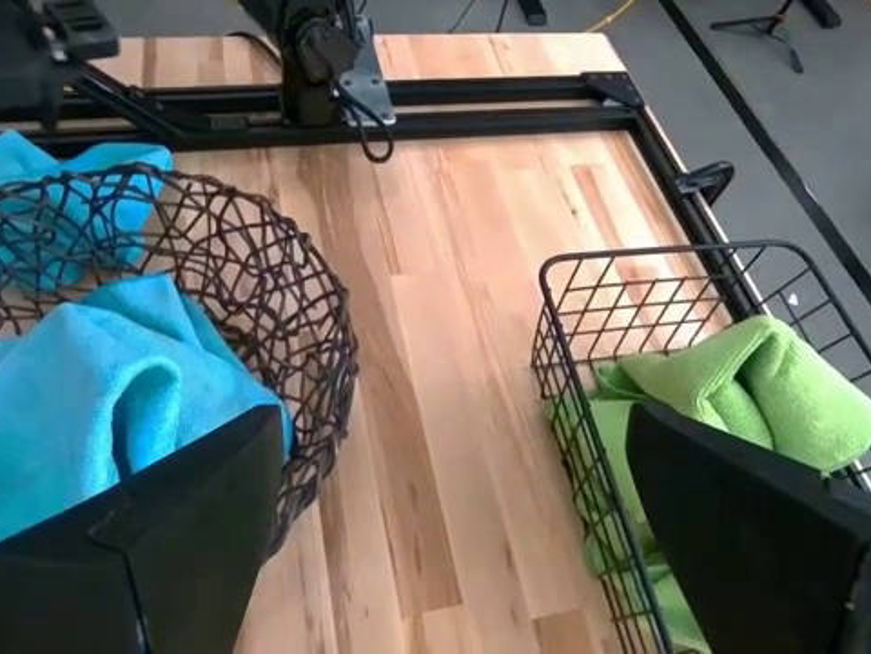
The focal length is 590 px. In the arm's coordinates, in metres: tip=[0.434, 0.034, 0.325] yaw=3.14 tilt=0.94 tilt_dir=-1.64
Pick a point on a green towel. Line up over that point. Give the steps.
Green towel: at (750, 382)
Where the gripper would land: (375, 630)
Gap right in the picture: about 0.203 m
Gap up in the picture: about 0.113 m
Picture right, in the arm's axes = (cos(yaw), sin(yaw)) = (cos(3.14), sin(3.14)) = (-1.000, 0.002)
Picture up, in the arm's axes = (-sin(yaw), cos(yaw)) = (-0.002, -1.000)
Move = gap right * picture right + gap up * picture up = 0.203 * (-1.000, 0.002) + 0.113 * (-0.002, -1.000) = (-0.203, -0.113) m
New position = tip + move = (0.434, 0.034) + (-0.203, -0.113) = (0.231, -0.079) m
Length of the move = sqrt((-0.203)^2 + (-0.113)^2) = 0.232 m
Lined up to begin with (within 0.02 m)? 0.232 >= 0.02, so no
